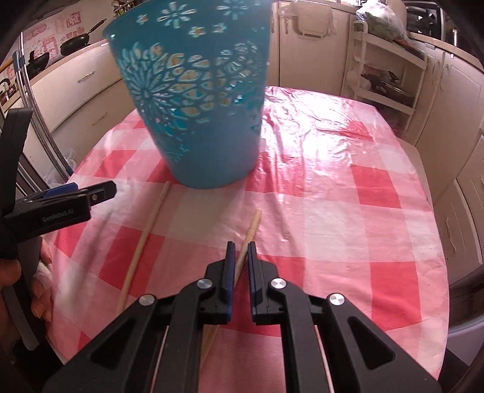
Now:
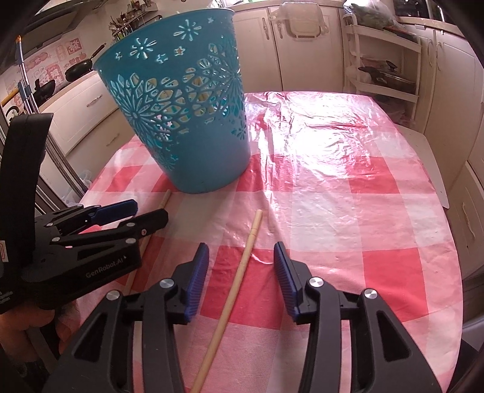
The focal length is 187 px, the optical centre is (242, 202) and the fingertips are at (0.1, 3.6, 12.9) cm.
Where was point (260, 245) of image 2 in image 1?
[275, 252]
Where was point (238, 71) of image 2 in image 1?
[268, 63]
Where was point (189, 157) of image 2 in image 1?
[202, 149]
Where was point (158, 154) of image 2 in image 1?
[165, 143]
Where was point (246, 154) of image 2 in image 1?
[257, 152]
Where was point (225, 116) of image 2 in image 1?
[249, 110]
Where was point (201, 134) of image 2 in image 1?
[221, 127]
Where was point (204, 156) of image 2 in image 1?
[219, 150]
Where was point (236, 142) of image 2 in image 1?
[252, 138]
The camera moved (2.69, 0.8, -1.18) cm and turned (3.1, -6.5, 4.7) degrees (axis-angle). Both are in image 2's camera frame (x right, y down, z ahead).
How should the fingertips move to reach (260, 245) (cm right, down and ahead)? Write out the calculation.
Same point in image 1: (275, 252)
Lens distortion: small
With the camera's turn undone = (275, 252) rotated by (-3.1, 6.5, -4.7) degrees = (303, 261)
Shift in x = 303 − 260 = 43 px
Pixels from centre = 303 − 242 = 61 px
Depth = (focal length × move right − pixels from centre × move ahead) / shift = (187 × 2.69 − 61 × (-1.18)) / 43 = (503.03 − (-71.98)) / 43 = 575.01 / 43 = 13.4 cm
Right of the camera ≈ 1.4 cm
Down from the camera ≈ 3.2 cm
Offset = (right, down, depth) − fingertips = (1.4, 3.2, 13.4) − (0.1, 3.6, 12.9) = (1.3, -0.4, 0.5) cm
Between the fingers? maybe
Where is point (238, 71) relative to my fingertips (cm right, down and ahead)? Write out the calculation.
Same point in image 1: (268, 63)
Lens distortion: too large to triangulate
Depth ≈ 12.5 cm
Right of the camera ≈ -0.3 cm
Down from the camera ≈ -10.7 cm
Offset = (right, down, depth) − fingertips = (-0.3, -10.7, 12.5) − (0.1, 3.6, 12.9) = (-0.4, -14.3, -0.4) cm
Between the fingers? no
